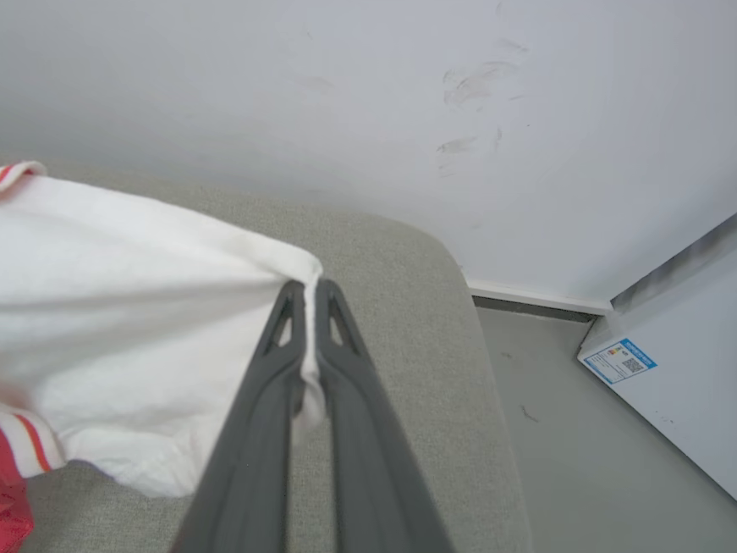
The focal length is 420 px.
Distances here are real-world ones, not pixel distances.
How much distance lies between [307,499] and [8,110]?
60.9cm

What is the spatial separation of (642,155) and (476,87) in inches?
11.63

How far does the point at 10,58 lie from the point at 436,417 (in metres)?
0.628

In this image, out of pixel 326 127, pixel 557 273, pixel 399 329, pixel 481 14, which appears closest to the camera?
pixel 399 329

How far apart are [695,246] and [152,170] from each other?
0.975 meters

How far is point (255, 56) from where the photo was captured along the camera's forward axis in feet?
1.541

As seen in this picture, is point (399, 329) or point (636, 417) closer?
point (399, 329)

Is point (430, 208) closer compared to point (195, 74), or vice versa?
point (195, 74)

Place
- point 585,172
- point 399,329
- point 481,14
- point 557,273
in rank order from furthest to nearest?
point 557,273
point 585,172
point 481,14
point 399,329

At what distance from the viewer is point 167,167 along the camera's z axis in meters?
0.570

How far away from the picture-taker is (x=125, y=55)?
44.5 cm

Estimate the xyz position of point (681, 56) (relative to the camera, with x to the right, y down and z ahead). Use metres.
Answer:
(0.379, -0.268, 0.537)

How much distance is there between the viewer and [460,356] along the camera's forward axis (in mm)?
427

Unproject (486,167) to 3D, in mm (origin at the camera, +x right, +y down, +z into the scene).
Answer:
(174, -163, 640)

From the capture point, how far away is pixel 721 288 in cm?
73.4

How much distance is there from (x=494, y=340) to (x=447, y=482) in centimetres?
58.2

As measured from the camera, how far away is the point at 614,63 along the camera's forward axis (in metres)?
0.534

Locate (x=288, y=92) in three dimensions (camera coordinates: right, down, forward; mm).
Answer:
(-100, -234, 510)

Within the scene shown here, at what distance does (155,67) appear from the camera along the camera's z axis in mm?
462

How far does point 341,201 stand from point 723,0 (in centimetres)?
50.9

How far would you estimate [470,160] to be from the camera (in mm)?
628

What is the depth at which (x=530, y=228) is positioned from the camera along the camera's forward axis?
759 millimetres
